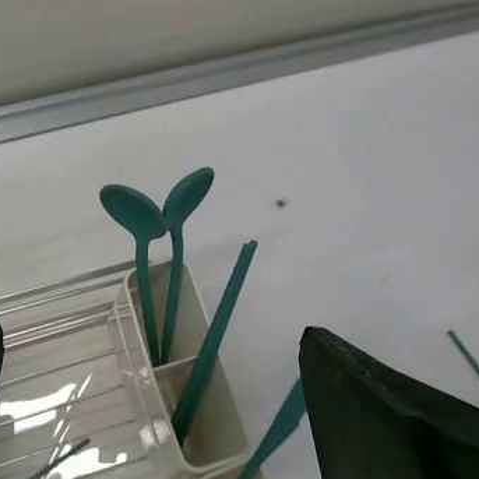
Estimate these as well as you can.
[request] Sweeping a vertical line from the image's left edge toward its right, would it reach the thin teal plastic spoon @ (292,409) before the straight teal handle @ (203,367)? Answer in JSON.
[reply] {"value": "no"}
[request] Pushing the slim teal-green plastic utensil @ (134,211) over toward the thin teal plastic spoon @ (292,409): right or left, camera view? Answer in JSON.
[reply] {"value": "right"}
